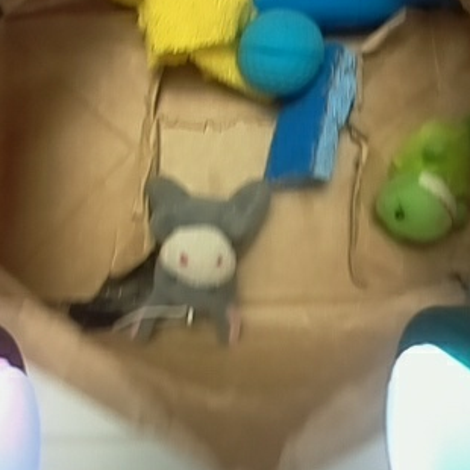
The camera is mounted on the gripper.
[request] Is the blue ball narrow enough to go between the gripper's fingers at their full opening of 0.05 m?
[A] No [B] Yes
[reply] [B] Yes
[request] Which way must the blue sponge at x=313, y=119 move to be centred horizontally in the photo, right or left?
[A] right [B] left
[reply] [B] left
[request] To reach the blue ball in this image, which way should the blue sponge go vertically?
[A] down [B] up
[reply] [B] up
